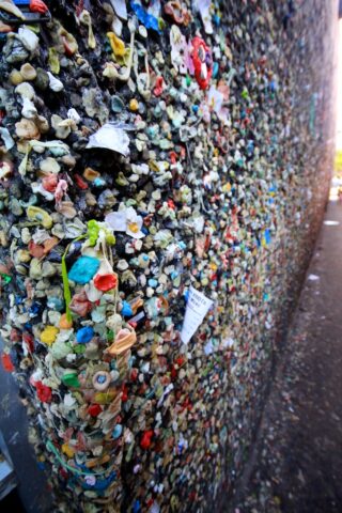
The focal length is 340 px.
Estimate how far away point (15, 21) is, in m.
0.26
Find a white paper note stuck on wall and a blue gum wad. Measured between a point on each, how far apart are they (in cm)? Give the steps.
White paper note stuck on wall: at (193, 313), depth ≈ 47.1 cm
Blue gum wad: at (83, 269), depth ≈ 29.0 cm
Gap in the image plane ≈ 12.4 cm
Depth gap = 47.1 - 29.0 = 18.1 cm
Distance = sqrt(gap in the image plane^2 + depth gap^2) = sqrt(12.4^2 + 18.1^2) = 21.9 cm
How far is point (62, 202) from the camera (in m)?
0.28
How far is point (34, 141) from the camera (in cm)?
27.1
